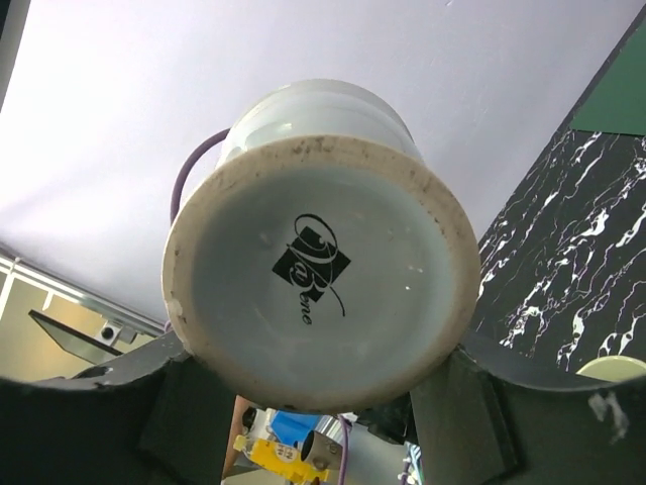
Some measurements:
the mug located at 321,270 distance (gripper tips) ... 6.5 centimeters
